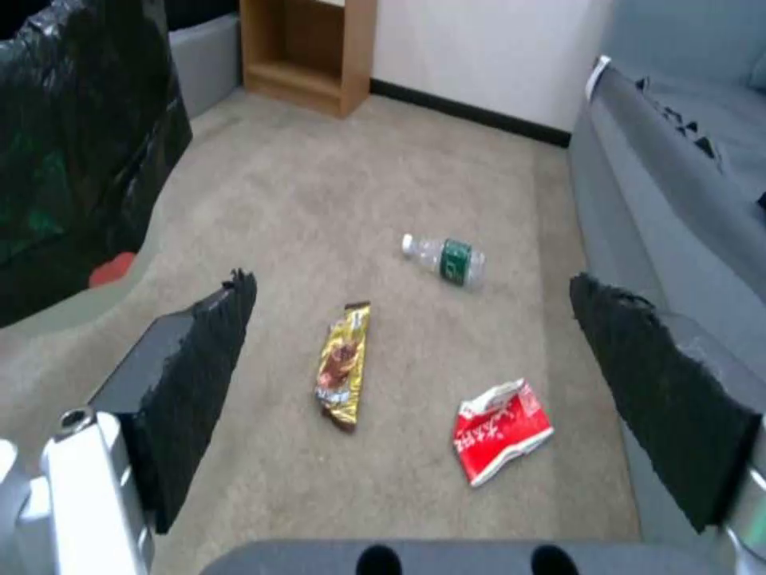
check: width of the gold-brown foil snack wrapper < 90 millimetres? Format: JSON
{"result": true}
Camera distance of the red-and-white packet, in millimeters? Format: JSON
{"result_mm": 581}
The gold-brown foil snack wrapper: how long, in millimeters? Format: JSON
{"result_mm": 196}
